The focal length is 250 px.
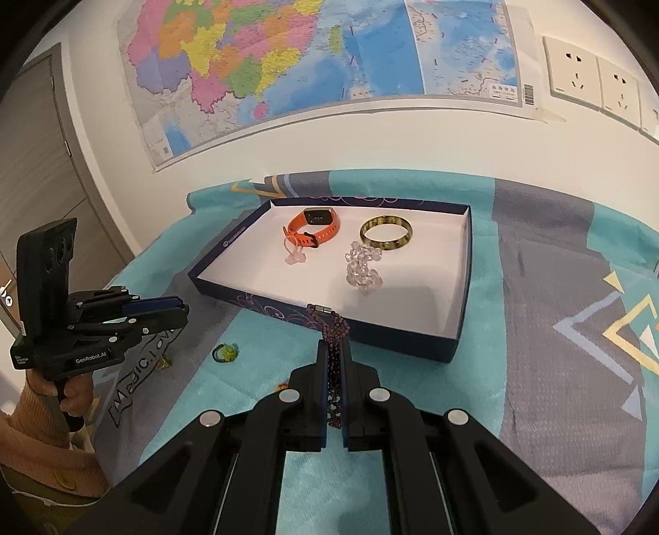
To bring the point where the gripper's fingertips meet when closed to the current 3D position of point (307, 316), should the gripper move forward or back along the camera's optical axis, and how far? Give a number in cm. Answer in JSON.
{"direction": "forward", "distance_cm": 7.3}

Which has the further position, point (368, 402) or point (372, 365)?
point (372, 365)

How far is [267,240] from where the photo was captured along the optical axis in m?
0.34

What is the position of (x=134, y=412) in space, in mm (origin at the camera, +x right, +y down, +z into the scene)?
(-205, 132, 177)

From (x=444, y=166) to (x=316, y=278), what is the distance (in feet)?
0.79

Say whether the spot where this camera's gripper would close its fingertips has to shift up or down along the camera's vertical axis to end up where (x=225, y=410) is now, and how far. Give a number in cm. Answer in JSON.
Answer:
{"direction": "down", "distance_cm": 6.5}

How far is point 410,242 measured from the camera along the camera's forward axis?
27.0 centimetres

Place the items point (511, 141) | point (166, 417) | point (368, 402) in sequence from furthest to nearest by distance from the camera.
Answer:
point (511, 141)
point (166, 417)
point (368, 402)

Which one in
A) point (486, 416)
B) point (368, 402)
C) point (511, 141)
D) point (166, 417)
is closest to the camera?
point (368, 402)

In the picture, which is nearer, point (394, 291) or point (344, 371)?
point (344, 371)

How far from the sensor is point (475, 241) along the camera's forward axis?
248 millimetres

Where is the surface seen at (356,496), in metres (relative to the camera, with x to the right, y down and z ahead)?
(0.015, 0.128, 0.112)

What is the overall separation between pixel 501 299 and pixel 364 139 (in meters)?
0.29

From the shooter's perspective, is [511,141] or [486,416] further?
[511,141]

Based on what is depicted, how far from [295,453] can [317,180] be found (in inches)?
15.03

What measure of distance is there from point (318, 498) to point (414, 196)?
14.30 inches

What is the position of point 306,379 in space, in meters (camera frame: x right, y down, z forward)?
(-0.009, 0.036, 0.090)

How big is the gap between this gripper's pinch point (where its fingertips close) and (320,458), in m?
0.08

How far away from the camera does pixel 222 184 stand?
52.6cm

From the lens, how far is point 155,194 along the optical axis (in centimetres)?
70.6

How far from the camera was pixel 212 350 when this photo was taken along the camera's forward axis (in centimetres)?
22.3

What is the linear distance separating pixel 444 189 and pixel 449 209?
62mm

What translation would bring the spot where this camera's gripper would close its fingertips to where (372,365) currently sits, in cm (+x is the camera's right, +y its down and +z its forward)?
(2.9, 2.4, 5.0)

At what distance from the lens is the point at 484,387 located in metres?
0.14

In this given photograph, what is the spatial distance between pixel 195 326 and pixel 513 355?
30.9 cm

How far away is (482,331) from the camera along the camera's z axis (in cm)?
17.4

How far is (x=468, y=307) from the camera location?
0.637 ft
